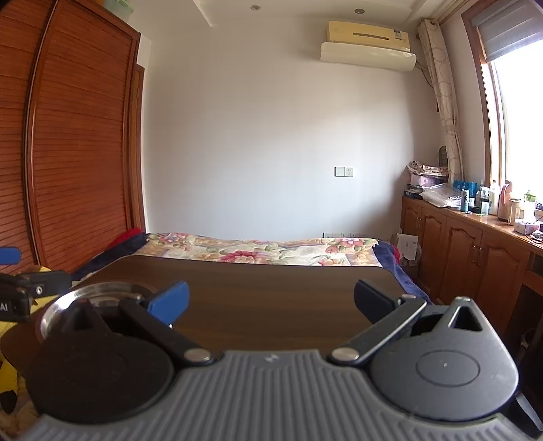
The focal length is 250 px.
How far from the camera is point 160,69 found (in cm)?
201.8

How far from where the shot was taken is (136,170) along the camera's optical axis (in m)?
2.096

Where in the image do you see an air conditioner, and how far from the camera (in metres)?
(368,44), 1.641 metres

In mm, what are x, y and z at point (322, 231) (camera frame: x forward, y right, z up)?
(2211, 429, -60)

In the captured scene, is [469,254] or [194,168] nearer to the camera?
[469,254]

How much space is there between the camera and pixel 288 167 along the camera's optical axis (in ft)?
6.968

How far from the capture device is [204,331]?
0.313m

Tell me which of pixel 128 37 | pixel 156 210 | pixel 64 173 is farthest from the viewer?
pixel 156 210

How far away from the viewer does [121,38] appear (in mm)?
945

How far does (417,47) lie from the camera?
168.2 cm

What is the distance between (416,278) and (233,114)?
206.9cm

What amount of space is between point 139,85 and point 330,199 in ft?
7.075

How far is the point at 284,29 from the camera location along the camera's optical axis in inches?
72.60

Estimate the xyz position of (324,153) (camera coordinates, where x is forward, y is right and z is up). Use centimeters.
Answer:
(207.0, 43.4, 60.6)

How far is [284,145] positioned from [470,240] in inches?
63.28

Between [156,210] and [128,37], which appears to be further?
[156,210]

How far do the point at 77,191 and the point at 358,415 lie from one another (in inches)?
49.09

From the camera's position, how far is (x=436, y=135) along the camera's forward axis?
6.241ft
